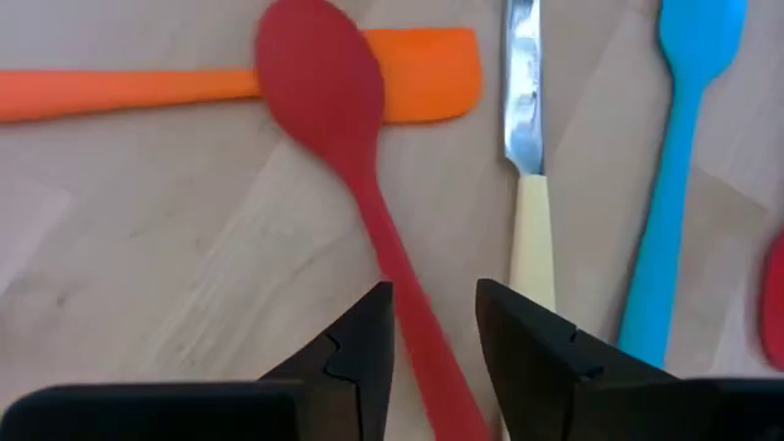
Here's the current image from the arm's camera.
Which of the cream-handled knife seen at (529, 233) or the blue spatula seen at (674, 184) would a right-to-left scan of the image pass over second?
The cream-handled knife.
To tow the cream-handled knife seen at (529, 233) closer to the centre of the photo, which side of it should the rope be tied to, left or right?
Left.
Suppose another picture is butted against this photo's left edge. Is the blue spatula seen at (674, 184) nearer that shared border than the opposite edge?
No.
